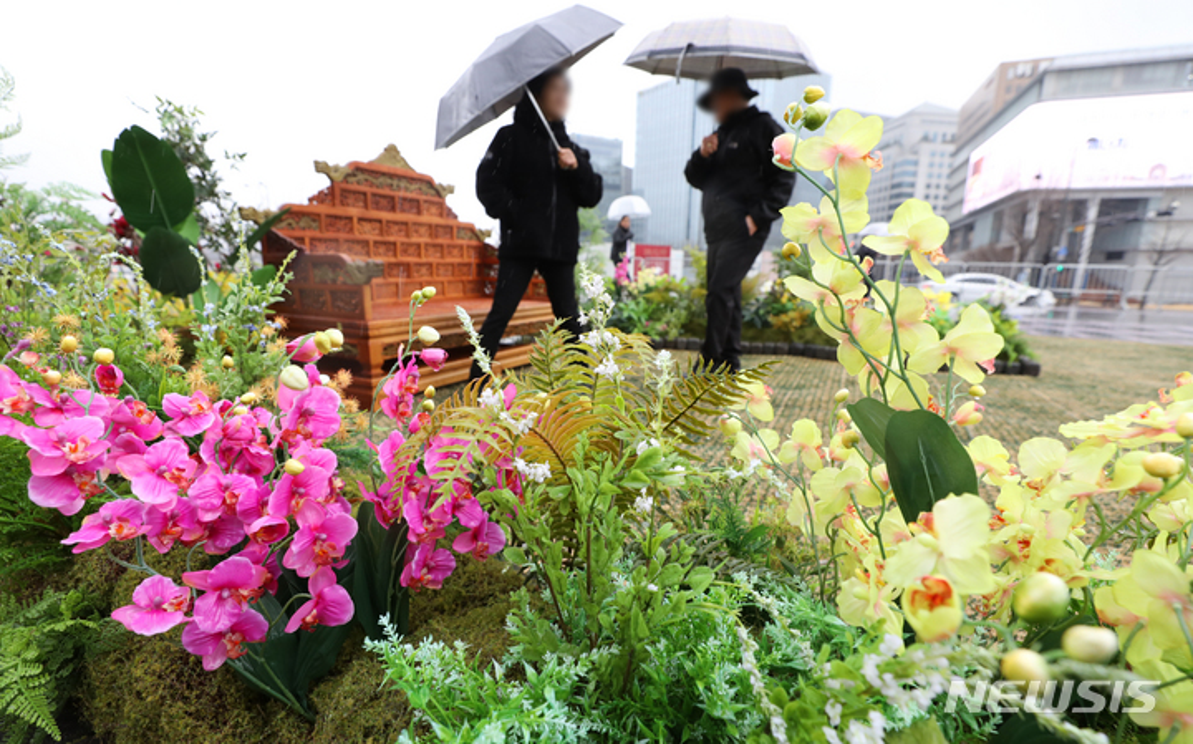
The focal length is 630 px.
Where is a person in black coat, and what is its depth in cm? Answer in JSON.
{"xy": [534, 207], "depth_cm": 303.9}
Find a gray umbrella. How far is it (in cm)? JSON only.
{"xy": [723, 50], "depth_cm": 384.4}
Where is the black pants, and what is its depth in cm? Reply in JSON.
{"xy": [728, 295], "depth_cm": 351.4}
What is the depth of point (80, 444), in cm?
123.6
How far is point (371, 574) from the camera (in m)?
1.395
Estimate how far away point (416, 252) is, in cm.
424.8
